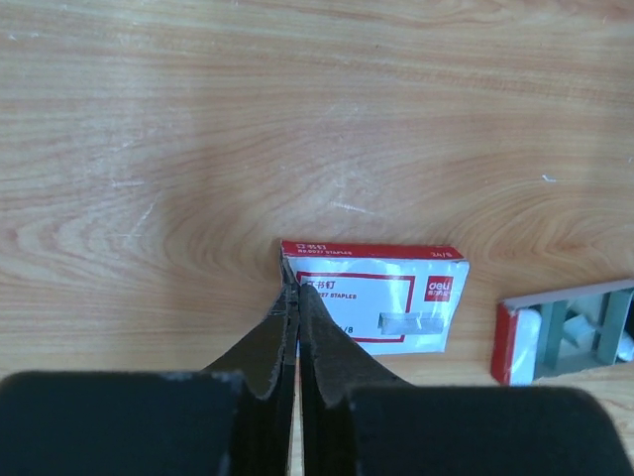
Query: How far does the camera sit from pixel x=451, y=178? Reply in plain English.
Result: The z-distance from the camera to pixel x=451, y=178 is 159 mm.
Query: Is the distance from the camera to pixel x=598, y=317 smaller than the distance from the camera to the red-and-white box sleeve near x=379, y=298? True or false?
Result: false
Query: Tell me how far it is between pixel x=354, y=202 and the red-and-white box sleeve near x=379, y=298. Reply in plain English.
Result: The straight-line distance between pixel x=354, y=202 and the red-and-white box sleeve near x=379, y=298 is 36 mm.
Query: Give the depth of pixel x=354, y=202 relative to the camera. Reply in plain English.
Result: Along the camera's viewing axis, pixel x=354, y=202 is 152 mm out.
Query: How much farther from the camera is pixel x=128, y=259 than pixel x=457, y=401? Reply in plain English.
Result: Pixel x=128, y=259 is farther from the camera than pixel x=457, y=401 by 106 mm.
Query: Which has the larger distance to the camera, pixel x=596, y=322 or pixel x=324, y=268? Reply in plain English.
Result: Out of pixel x=596, y=322 and pixel x=324, y=268, the one further from the camera is pixel x=596, y=322.
